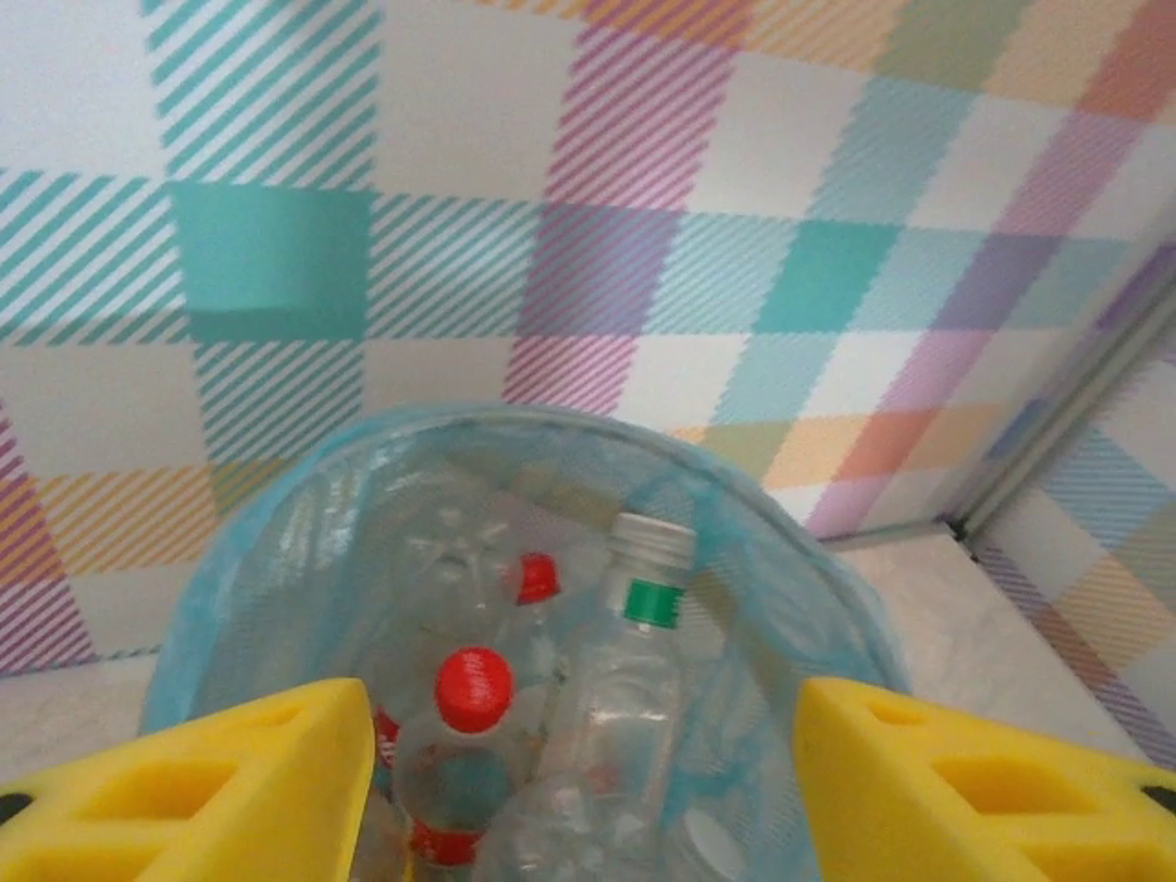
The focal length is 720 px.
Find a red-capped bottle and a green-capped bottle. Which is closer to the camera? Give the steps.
Red-capped bottle: at (474, 708), depth ≈ 26.9 cm
Green-capped bottle: at (634, 680), depth ≈ 31.8 cm
Compare the depths: 26.9 < 31.8
Answer: red-capped bottle
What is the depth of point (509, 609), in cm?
35.3
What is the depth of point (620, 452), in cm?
34.8
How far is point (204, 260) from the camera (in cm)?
34.0
